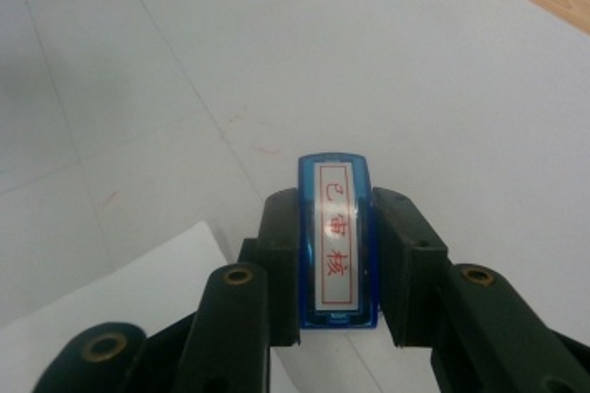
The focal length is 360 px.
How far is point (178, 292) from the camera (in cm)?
18.8
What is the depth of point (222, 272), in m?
0.071
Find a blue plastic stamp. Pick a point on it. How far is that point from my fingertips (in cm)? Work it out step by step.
Where the fingertips would meet: pixel (331, 219), depth ~ 11.2 cm
Blue plastic stamp: pixel (338, 300), depth ~ 8.6 cm
Forward = object depth - fingertip depth = 8.6 - 11.2 = -2.6 cm
Right of the fingertips ~ 0.0 cm
Down from the fingertips ~ 1.8 cm
Total distance = sqrt(forward**2 + right**2 + down**2) = sqrt((-2.6)**2 + 0.0**2 + 1.8**2) = 3.2 cm
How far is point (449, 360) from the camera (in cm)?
6.9
